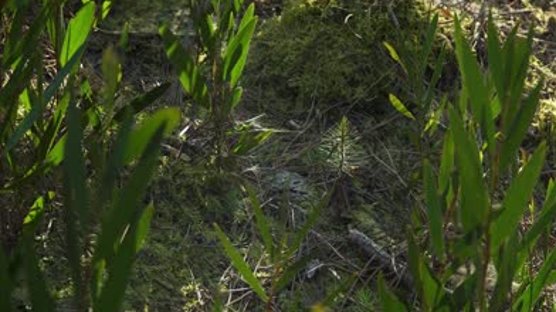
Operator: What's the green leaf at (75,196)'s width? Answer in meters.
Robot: 0.02m
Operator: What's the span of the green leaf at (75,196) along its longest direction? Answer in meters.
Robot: 0.16m
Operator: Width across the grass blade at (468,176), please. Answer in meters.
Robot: 0.02m
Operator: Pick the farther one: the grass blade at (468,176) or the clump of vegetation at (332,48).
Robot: The clump of vegetation
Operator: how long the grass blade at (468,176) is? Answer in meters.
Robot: 0.11m
